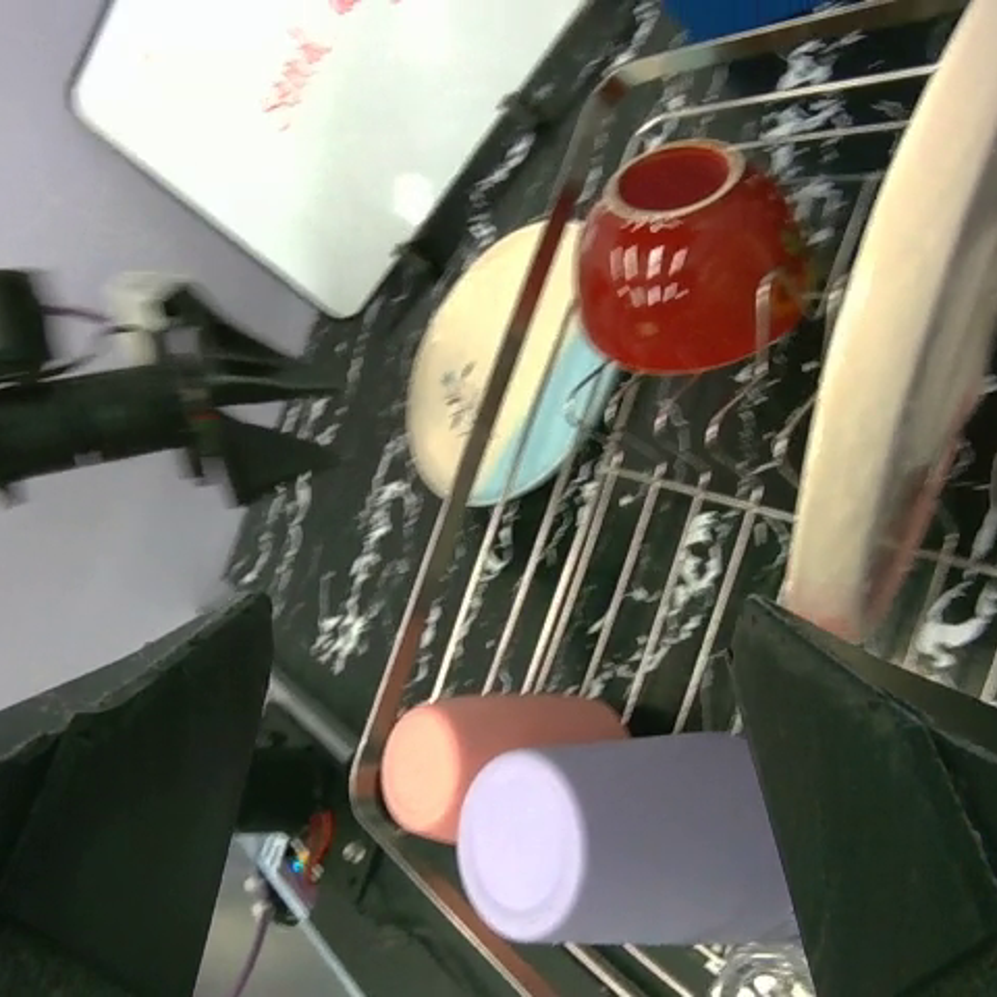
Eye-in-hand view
* **farther from lens, the red bowl or the plate at (939, 250):** The red bowl.
* **the red bowl width, estimated:** 0.099m.
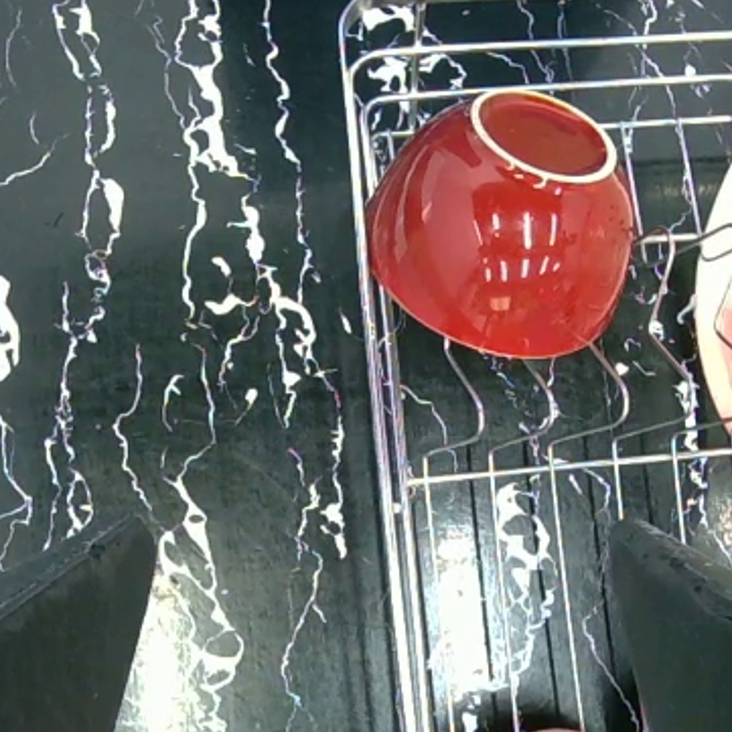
* **farther from lens, the rack or the red bowl:** The rack.
